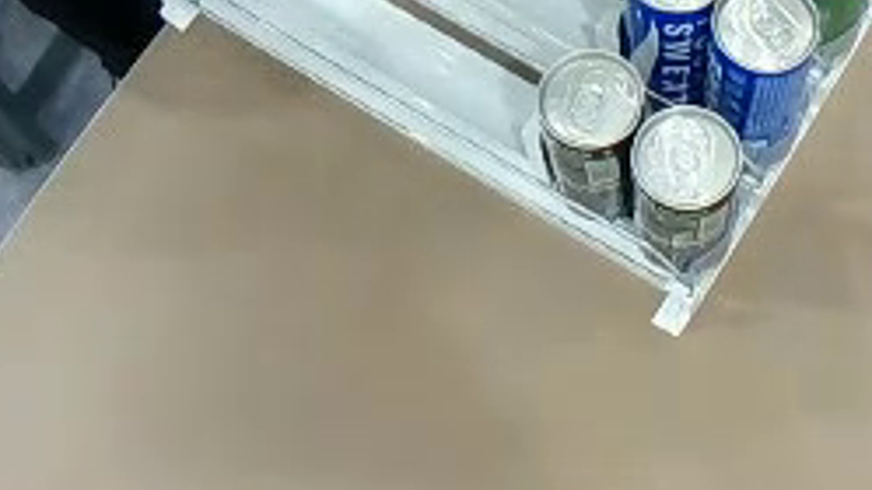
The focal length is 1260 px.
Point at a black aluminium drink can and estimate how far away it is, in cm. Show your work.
Position in the image: (590, 89)
Edges: (544, 133), (632, 133)
Apparent size = 632 − 544 = 88 px
Physical size ≈ 4.2 cm
Distance = focal length × physical size / apparent size = 1260 × 4.2 / 88 = 60.1 cm
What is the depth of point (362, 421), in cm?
67.2
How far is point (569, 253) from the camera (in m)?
0.703
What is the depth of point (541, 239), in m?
0.707
